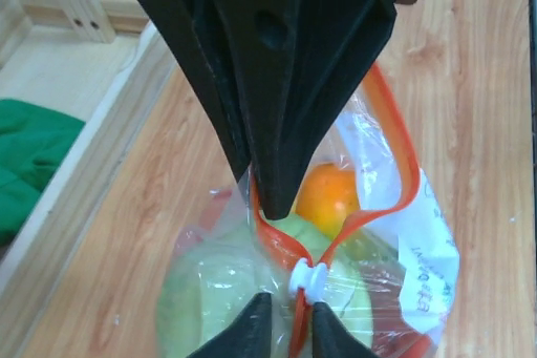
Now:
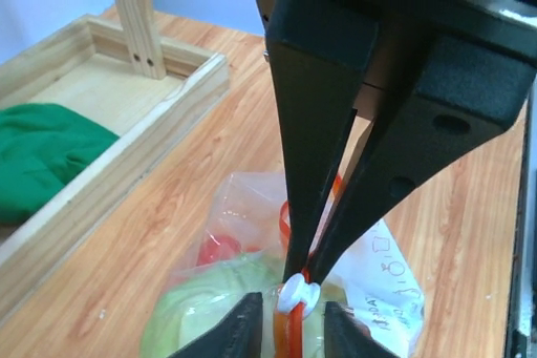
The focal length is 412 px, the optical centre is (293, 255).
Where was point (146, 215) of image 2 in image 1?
[135, 204]
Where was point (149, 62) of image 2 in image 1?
[93, 25]
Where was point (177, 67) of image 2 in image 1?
[126, 24]
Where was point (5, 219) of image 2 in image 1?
out of view
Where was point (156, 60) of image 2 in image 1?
[100, 20]
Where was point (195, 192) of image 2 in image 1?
[180, 167]
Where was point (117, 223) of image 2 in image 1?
[108, 218]
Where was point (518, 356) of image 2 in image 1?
out of view
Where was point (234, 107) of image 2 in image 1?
hidden
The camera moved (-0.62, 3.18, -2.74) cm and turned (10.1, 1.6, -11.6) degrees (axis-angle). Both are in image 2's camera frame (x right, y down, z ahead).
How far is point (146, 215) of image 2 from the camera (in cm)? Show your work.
Same point in image 1: (135, 204)
Lens distortion: small
Corrected for the turn = (135, 204) rotated by (-10.1, -1.6, 11.6) degrees = (130, 244)
Disparity in y = 244 - 215 = 29 px
Pixels from centre = 244 - 255 = -11 px
Depth = (focal length × move down - pixels from centre × move ahead) / disparity = (412 × 3.18 - (-11) × (-2.74)) / 29 = (1310.16 - 30.14) / 29 = 1280.02 / 29 = 44.1 cm
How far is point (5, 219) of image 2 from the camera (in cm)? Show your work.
Same point in image 1: out of view, so can't triangulate
Depth by eye ≈ 39.0 cm
